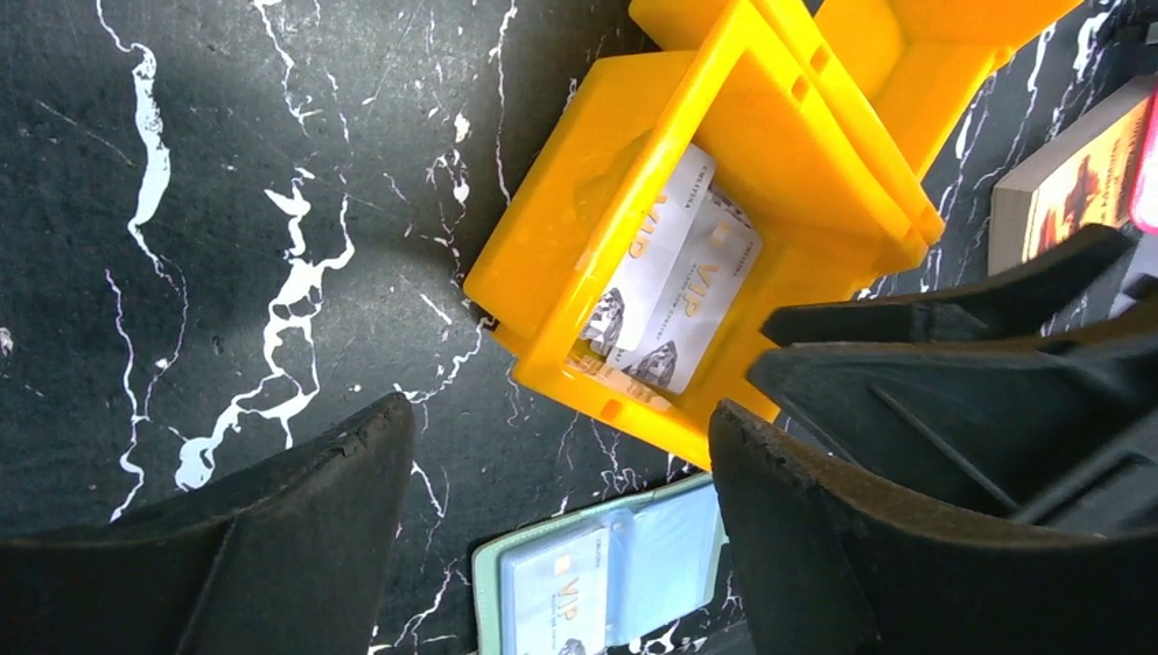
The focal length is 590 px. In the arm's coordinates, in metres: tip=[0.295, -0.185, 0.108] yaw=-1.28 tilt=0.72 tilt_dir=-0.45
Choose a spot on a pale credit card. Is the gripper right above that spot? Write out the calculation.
Pale credit card: at (560, 572)
Going straight down, the gripper lands at: (532, 381)
Offset right in the image ≈ 0.047 m
Offset up in the image ≈ -0.144 m
Image right, in the arm's axes = (cos(yaw), sin(yaw)) = (cos(-1.28), sin(-1.28)) = (0.287, -0.958)
Image up, in the arm's axes = (-sin(yaw), cos(yaw)) = (0.958, 0.287)
Move = offset right * image right + offset up * image up = 0.047 * (0.287, -0.958) + (-0.144) * (0.958, 0.287) = (-0.124, -0.086) m
New position = tip + move = (0.295, -0.185) + (-0.124, -0.086) = (0.171, -0.271) m
Length of the move = sqrt((-0.124)^2 + (-0.086)^2) = 0.151 m
Lined up (within 0.02 m)? 0.151 >= 0.02, so no
